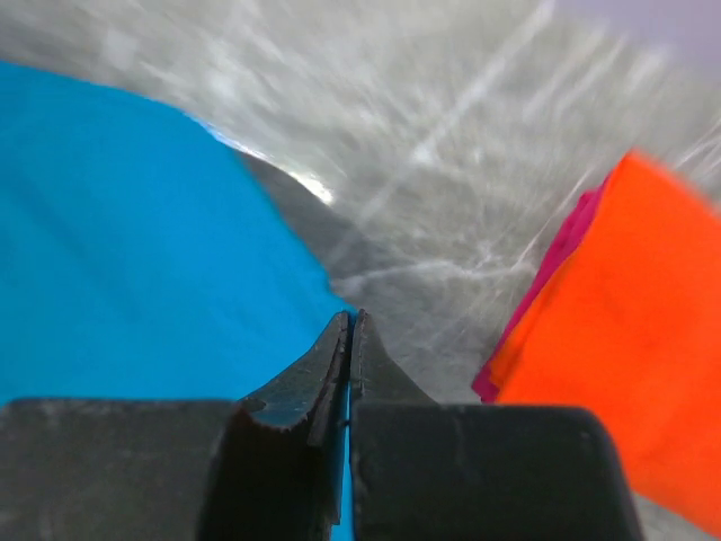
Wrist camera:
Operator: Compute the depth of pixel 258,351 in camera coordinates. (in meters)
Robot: 0.336 m
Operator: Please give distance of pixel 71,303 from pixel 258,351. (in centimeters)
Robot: 14.4 cm
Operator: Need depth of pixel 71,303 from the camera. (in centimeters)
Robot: 32.8 cm
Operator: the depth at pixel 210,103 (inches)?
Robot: 14.7 in
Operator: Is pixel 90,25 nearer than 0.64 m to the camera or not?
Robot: Yes
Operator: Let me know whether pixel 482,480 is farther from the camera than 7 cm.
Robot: No
